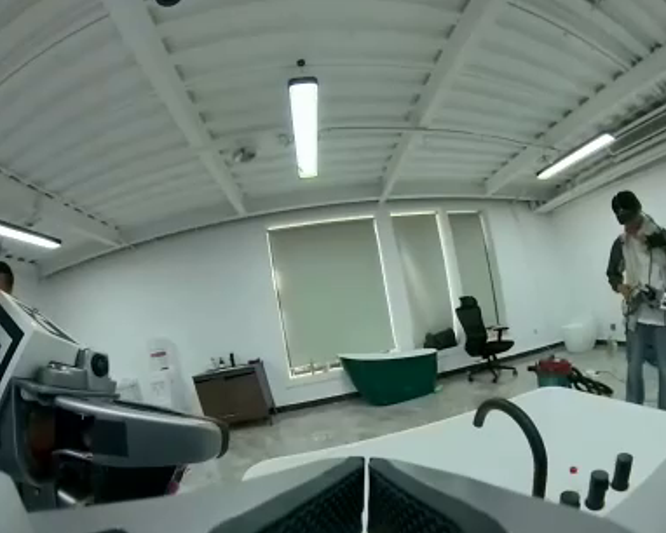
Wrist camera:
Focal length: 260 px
[request] I'm trying to tell which is farther from the camera, point (119, 326) or the spout at (537, 452).
[reply] Point (119, 326).
[request] How much larger is the depth of point (347, 333) than that of point (178, 136)? I need it in m.
[reply] 1.42 m.
[request] How far apart are the spout at (537, 452) and point (366, 288) in real space, point to point? I need it in m.
[reply] 3.51 m.
[request] Let me know the depth of point (264, 178). I need it in m.
[reply] 3.25 m.
[request] What depth would a depth sensor at the camera report for point (366, 288)? I need it in m.
[reply] 3.80 m.
